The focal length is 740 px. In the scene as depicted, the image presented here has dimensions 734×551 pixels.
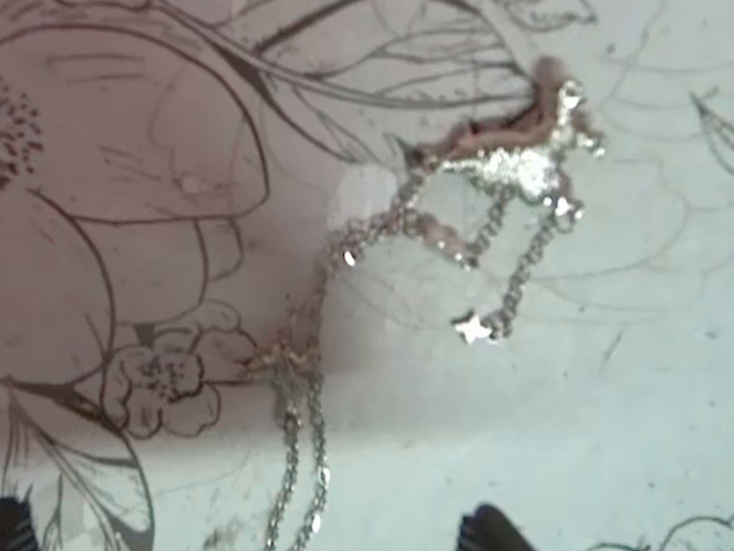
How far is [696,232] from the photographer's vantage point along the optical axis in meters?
0.13

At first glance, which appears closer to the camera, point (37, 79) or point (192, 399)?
point (37, 79)

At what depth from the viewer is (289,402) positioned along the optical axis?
0.409 ft

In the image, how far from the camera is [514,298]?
12.8 centimetres

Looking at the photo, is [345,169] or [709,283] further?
[709,283]

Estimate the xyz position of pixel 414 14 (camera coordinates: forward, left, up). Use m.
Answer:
(0.105, -0.006, 0.035)

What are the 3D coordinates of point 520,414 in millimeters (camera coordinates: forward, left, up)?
(137, -24, -20)

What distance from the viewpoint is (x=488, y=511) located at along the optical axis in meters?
0.10

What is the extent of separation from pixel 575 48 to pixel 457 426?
0.06 meters

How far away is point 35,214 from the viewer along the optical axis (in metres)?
0.10

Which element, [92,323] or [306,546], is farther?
[306,546]

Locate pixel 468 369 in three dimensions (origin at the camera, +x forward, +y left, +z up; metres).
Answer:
(0.131, -0.015, -0.013)

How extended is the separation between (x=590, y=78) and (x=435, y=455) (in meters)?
0.06

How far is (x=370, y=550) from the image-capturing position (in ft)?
0.46

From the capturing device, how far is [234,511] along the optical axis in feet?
0.43

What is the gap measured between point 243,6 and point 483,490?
88 millimetres

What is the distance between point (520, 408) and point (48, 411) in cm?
7.7

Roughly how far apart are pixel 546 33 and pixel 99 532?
0.334 ft

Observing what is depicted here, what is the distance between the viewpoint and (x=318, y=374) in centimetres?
12.4

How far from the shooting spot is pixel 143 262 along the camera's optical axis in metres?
0.11
